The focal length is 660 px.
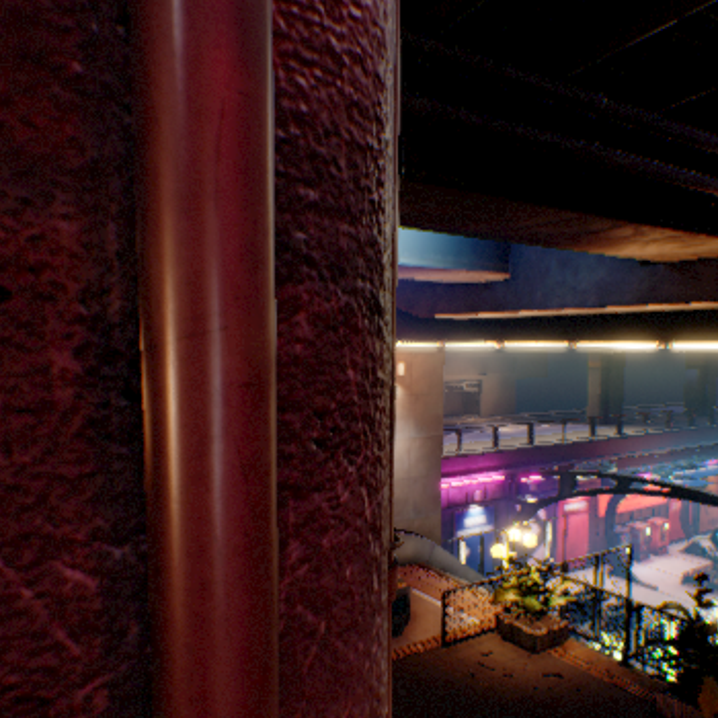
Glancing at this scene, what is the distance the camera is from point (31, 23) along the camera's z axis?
1016mm

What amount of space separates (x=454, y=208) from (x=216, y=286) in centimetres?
728

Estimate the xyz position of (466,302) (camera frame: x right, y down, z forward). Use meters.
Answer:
(2.64, -1.29, 16.21)

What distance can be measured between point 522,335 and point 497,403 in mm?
44965

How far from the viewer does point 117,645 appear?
3.53 ft

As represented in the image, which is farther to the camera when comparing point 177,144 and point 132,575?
point 132,575

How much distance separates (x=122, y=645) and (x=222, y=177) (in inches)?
30.8

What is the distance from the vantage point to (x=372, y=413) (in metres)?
1.46

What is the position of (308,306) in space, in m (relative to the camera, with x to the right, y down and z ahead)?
(-0.10, -0.09, 1.30)

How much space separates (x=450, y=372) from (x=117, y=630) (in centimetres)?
5712

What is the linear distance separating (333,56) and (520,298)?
13923mm

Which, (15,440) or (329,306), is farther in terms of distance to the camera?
(329,306)

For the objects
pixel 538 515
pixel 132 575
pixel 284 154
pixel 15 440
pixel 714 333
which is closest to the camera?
pixel 15 440

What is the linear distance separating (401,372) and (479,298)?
7.05m

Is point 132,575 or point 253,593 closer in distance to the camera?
point 253,593

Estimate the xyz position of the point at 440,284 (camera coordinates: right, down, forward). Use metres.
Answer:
(2.09, -1.82, 17.04)

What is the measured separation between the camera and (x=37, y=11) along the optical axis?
3.35ft

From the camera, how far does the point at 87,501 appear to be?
1.05 metres

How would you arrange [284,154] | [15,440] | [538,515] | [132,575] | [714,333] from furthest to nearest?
[538,515]
[714,333]
[284,154]
[132,575]
[15,440]

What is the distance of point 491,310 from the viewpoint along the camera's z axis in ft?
50.9

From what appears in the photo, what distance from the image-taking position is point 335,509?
53.5 inches

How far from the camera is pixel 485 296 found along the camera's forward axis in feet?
51.4

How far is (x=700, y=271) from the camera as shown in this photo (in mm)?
11353
